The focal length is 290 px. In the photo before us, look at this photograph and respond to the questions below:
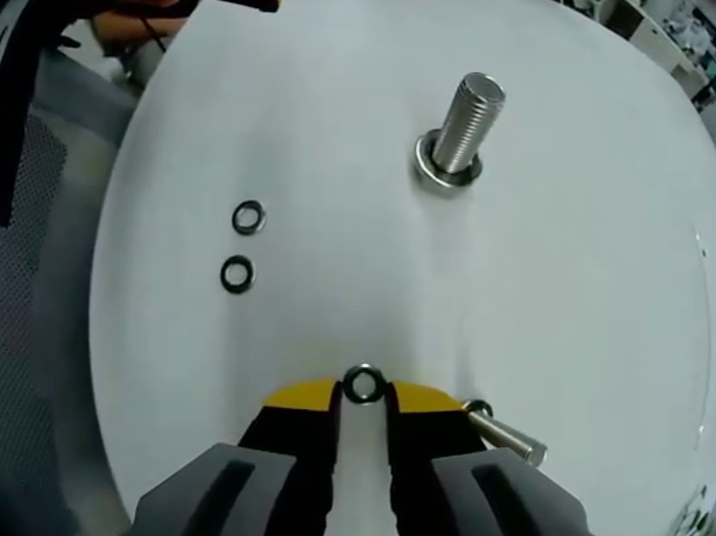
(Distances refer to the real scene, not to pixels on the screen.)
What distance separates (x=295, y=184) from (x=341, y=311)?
70mm

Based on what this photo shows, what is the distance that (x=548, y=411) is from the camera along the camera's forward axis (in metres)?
0.118

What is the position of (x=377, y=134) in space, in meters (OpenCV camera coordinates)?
(0.011, -0.076, 0.153)

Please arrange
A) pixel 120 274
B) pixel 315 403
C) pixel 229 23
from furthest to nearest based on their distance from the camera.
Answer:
pixel 229 23 → pixel 120 274 → pixel 315 403

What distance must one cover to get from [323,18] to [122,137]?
0.209m

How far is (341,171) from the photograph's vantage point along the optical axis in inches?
5.77

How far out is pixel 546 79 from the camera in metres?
0.176

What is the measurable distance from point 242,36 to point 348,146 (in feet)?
0.572

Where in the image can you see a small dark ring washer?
[364, 386]

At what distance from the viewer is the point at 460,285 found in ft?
0.438

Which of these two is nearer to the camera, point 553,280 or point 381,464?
point 381,464

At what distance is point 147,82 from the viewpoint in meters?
0.179

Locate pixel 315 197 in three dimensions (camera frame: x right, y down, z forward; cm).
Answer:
(-2.1, -3.6, 14.3)

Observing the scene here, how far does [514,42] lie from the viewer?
7.38 inches

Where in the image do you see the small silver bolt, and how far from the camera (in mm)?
(505, 433), 84 mm

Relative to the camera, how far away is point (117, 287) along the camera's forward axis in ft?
0.428

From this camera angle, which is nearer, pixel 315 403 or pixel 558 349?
pixel 315 403

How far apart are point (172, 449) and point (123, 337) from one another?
0.070 meters

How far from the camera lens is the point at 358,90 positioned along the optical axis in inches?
6.34
